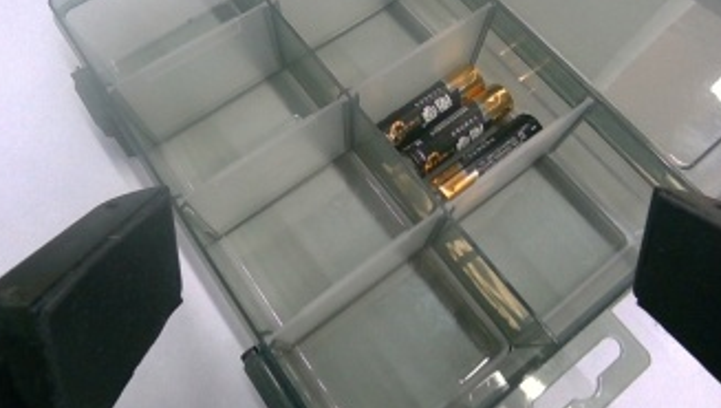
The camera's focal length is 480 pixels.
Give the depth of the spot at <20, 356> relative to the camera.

That's 5.7 centimeters.

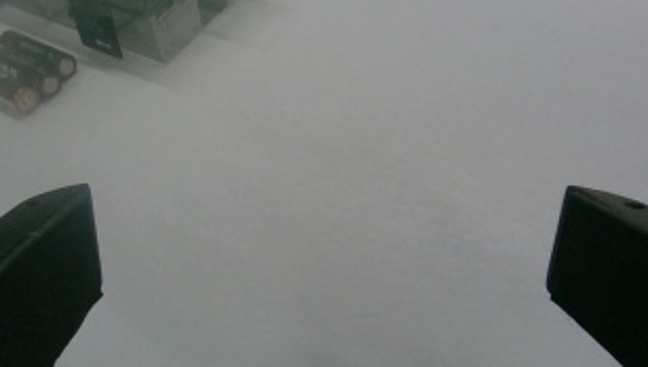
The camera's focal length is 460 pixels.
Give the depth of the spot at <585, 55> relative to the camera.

That's 25.1 centimeters.

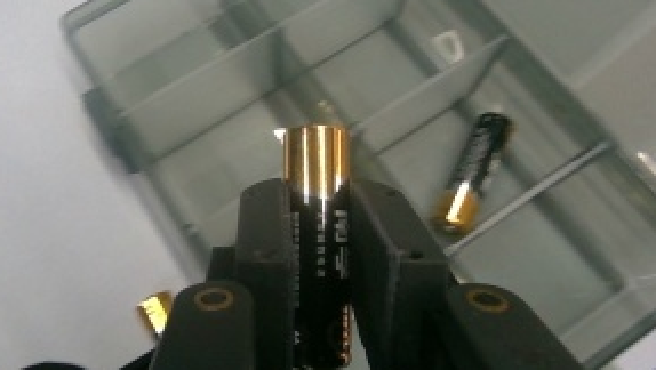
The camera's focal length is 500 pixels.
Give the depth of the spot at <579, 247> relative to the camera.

That's 19.7 centimeters.

